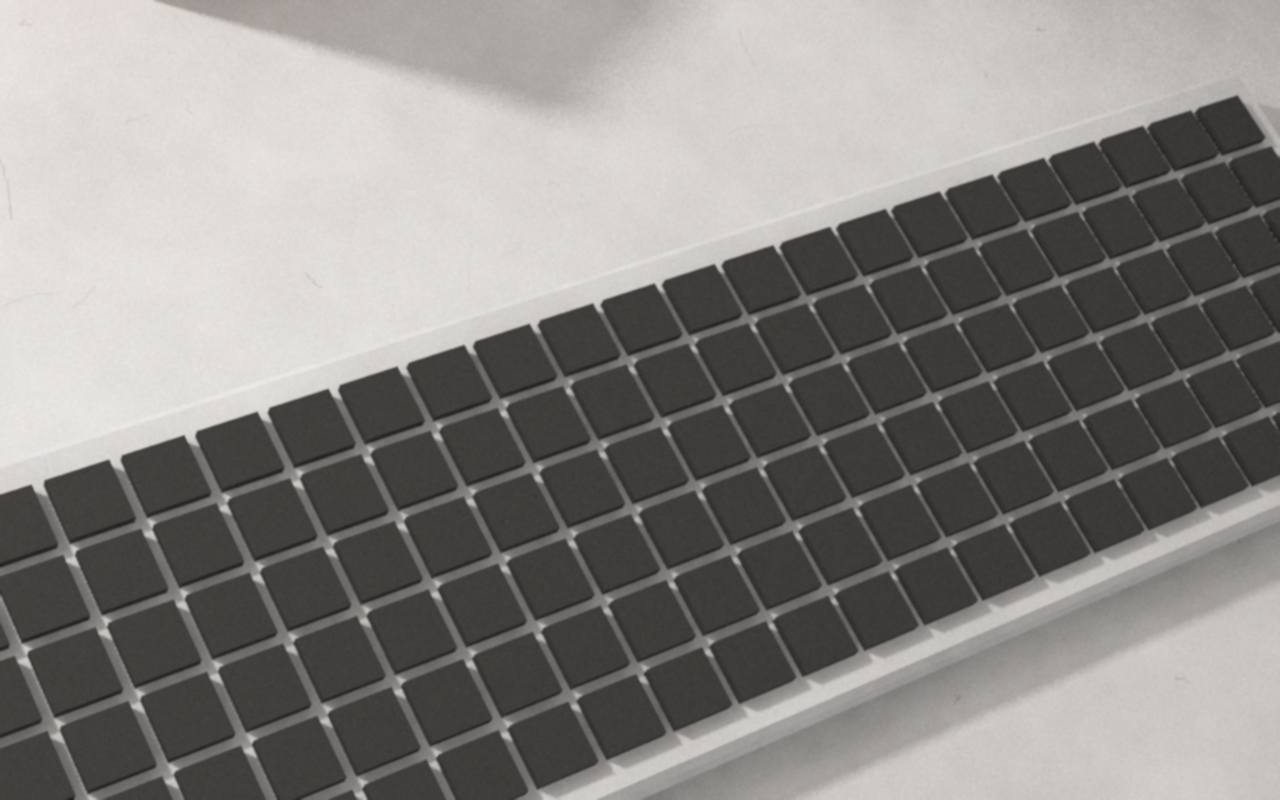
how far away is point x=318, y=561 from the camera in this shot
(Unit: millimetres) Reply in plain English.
I'd estimate 576 mm.

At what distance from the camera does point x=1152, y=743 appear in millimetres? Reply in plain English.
I'd estimate 640 mm.

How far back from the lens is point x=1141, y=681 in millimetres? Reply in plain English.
The depth is 648 mm.

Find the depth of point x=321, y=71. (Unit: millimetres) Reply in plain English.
It's about 662 mm away.

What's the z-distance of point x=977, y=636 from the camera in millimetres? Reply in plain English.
Roughly 623 mm.

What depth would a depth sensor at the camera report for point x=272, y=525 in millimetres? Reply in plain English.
About 576 mm.

